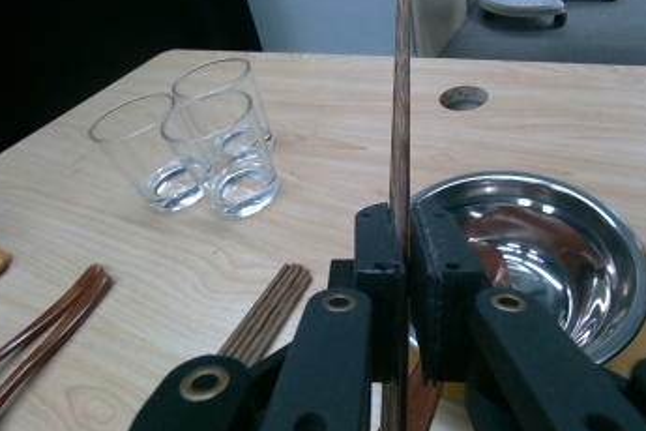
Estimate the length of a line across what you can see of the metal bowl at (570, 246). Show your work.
Real span ≈ 12.1 cm
Edges: (474, 173), (643, 321)
Span in pixels = √((643 − 474)² + (321 − 173)²) = 225 px
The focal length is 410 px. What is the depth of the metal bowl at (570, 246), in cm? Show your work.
Distance = focal length × real span / span in pixels = 410 × 12.1 / 225 = 22.0 cm
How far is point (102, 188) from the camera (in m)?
0.424
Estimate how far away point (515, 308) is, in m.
0.070
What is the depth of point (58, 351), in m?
0.284
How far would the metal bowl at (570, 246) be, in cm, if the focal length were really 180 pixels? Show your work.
Distance = focal length × real span / span in pixels = 180 × 12.1 / 225 = 9.7 cm
